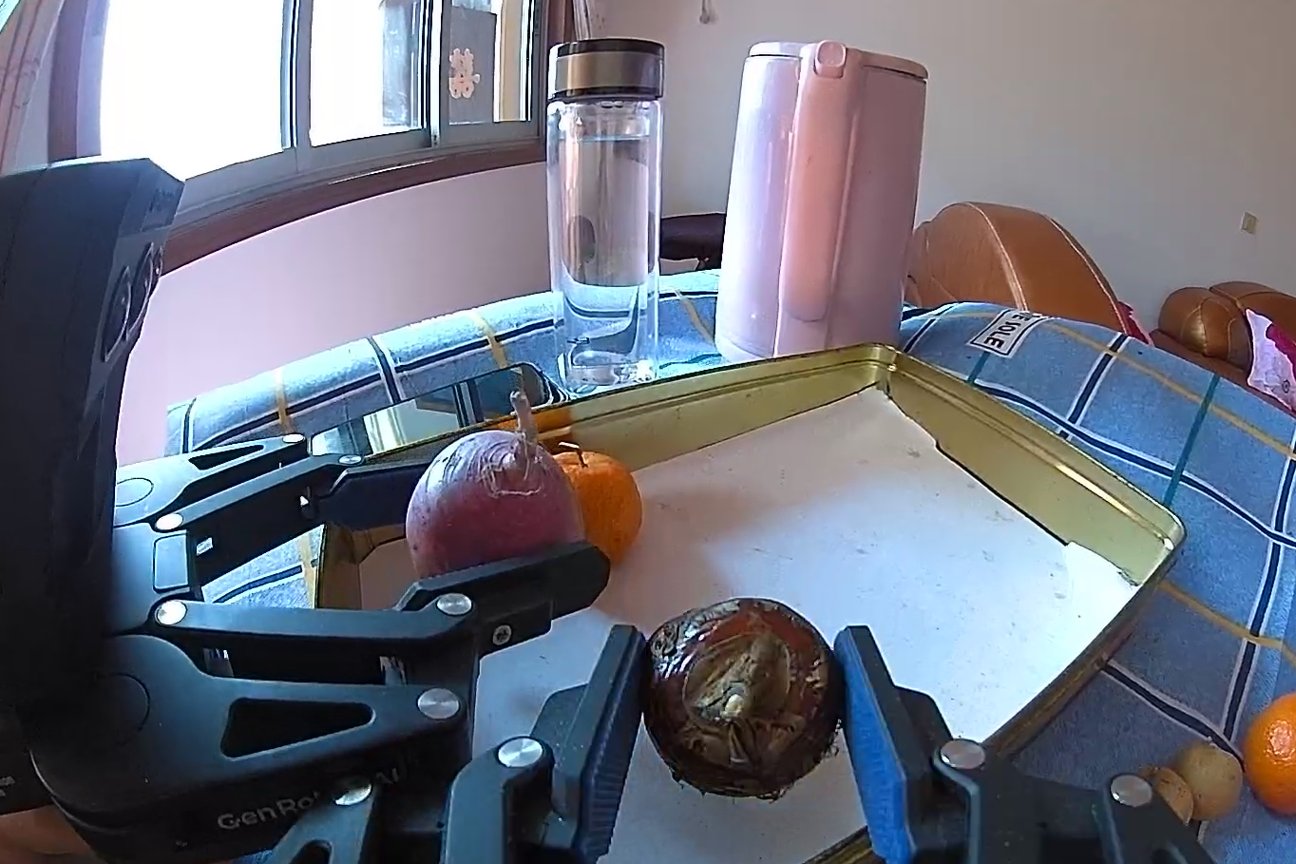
Operator: Tap the reddish-purple fruit at 493,494 on its right side, camera view. Does the reddish-purple fruit at 493,494 end up closer or farther, relative to the wrinkled dark fruit at 747,688?
(1) closer (2) farther
Robot: 2
Operator: Ranked by vertical place in the image, with rank 1 nearest the top edge, which of the reddish-purple fruit at 493,494 or the wrinkled dark fruit at 747,688 has the higher-numbered rank?
(1) the wrinkled dark fruit (2) the reddish-purple fruit
Robot: 1
Operator: To put a marker next to the reddish-purple fruit at 493,494 on the side nearest the wrinkled dark fruit at 747,688, should it go on the left or right of the reddish-purple fruit at 493,494 in the photo?
(1) left (2) right
Robot: 2
Operator: Plotting raw top-origin pixel (x, y) centers on a standard y-up chart, which point sits nearer the chart's bottom, the wrinkled dark fruit at 747,688 or the reddish-purple fruit at 493,494?
(1) the wrinkled dark fruit (2) the reddish-purple fruit
Robot: 2
